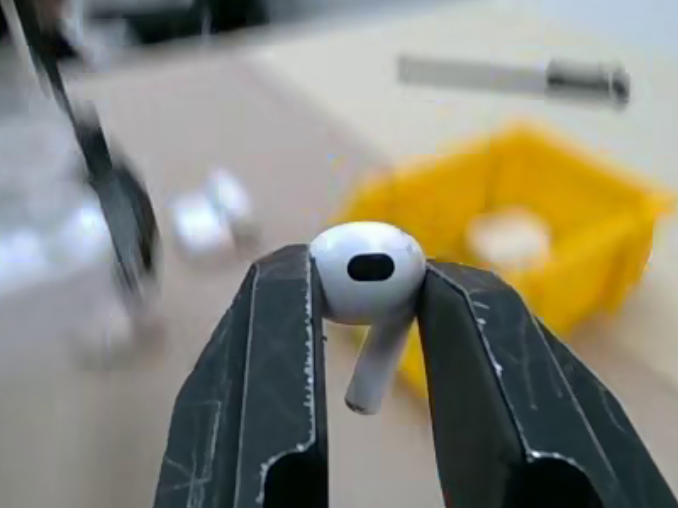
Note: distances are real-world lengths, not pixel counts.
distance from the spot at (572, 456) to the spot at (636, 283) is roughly 37.5 centimetres
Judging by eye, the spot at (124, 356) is 37.2 centimetres from the camera.
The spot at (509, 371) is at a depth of 6.8 centimetres.
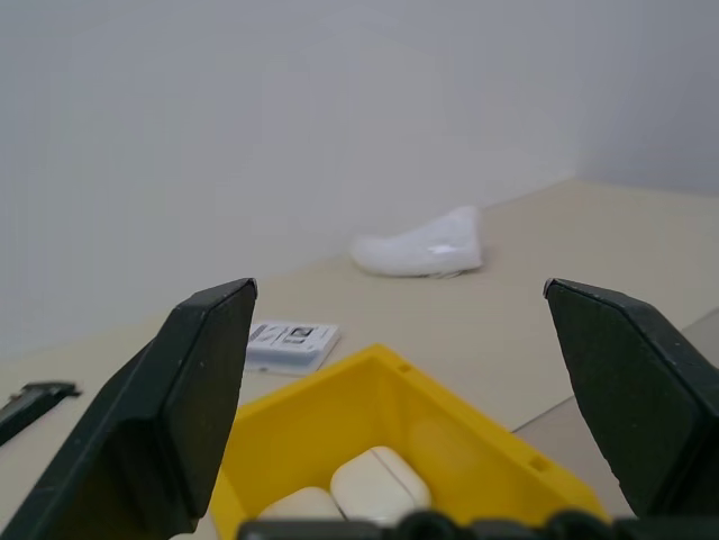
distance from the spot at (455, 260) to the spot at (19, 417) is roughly 42.5 centimetres
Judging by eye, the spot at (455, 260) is 50.4 centimetres from the camera.
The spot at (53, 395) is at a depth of 36.2 centimetres.
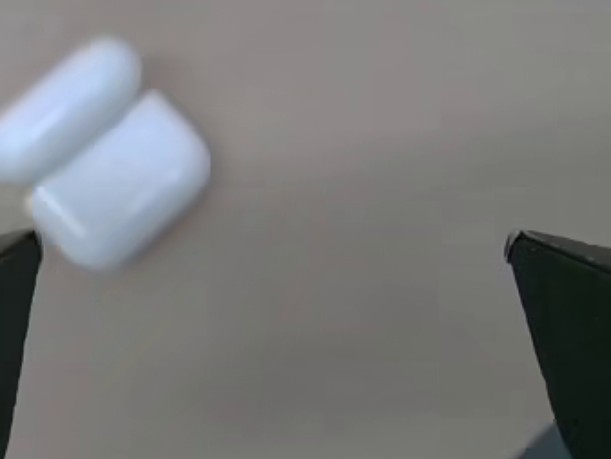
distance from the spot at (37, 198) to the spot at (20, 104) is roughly 2.3 centimetres
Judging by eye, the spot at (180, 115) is 17.5 centimetres from the camera.
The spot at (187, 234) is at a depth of 18.3 centimetres.
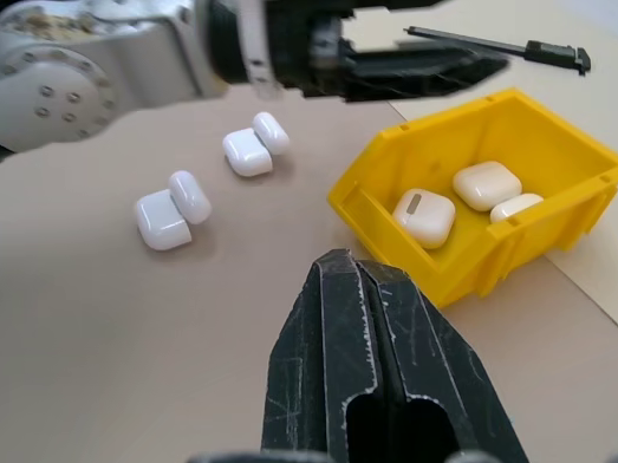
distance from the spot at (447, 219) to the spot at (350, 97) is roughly 13.9 centimetres
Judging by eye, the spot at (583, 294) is 31.1 centimetres from the camera.
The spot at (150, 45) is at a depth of 20.9 centimetres.
